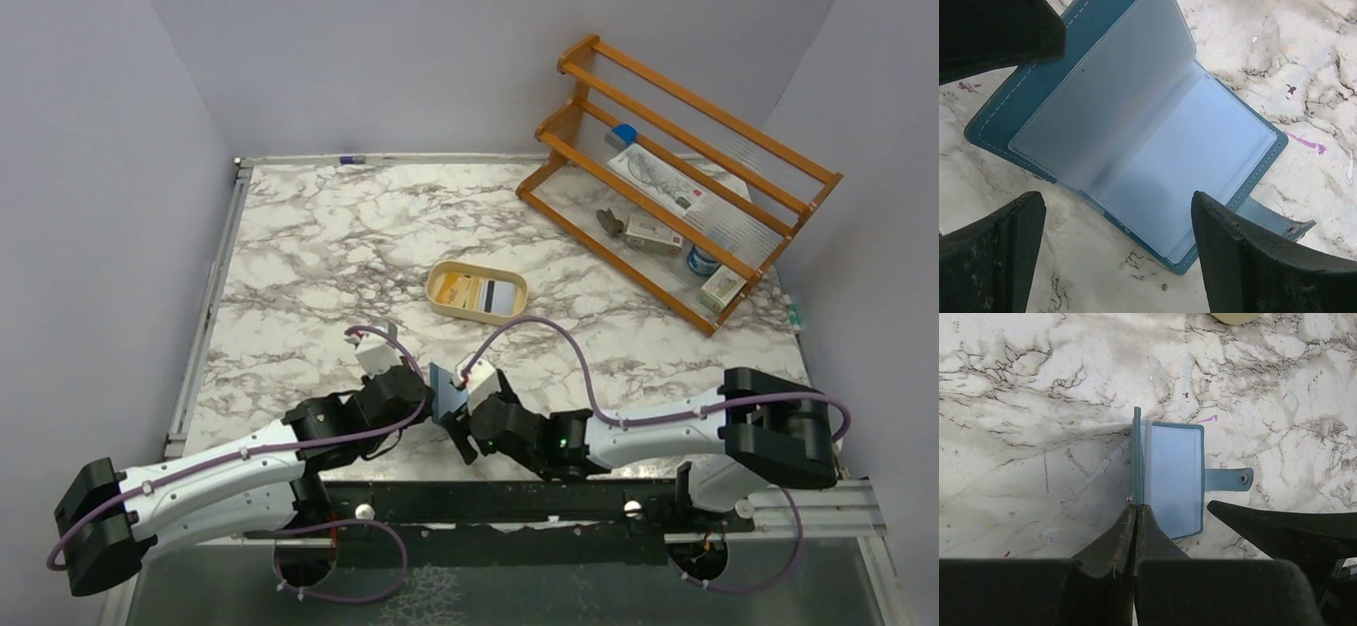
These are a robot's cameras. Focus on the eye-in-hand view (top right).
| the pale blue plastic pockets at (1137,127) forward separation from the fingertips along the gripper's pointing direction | 4.7cm |
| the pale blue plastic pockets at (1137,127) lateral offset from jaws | right by 1.1cm |
